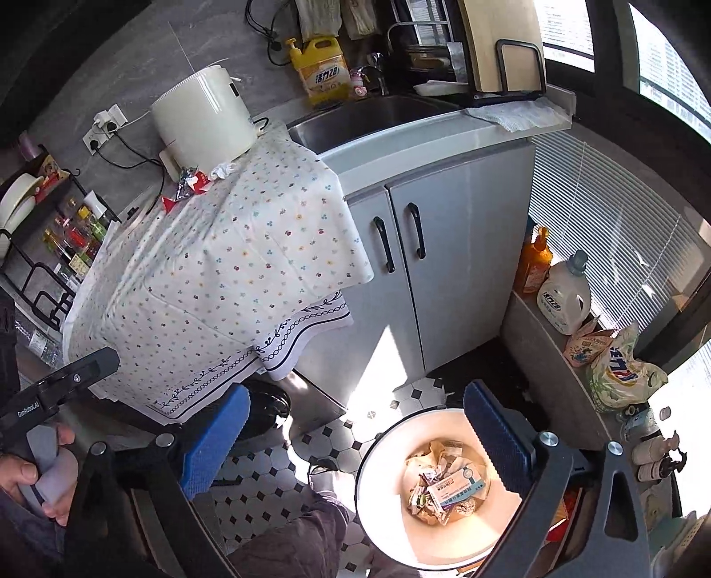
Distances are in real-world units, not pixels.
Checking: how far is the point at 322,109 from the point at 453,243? approx. 501 mm
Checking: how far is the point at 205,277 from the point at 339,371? approx. 482 mm
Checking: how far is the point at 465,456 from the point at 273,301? approx. 473 mm
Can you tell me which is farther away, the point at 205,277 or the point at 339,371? the point at 339,371
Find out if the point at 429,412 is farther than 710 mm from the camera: no
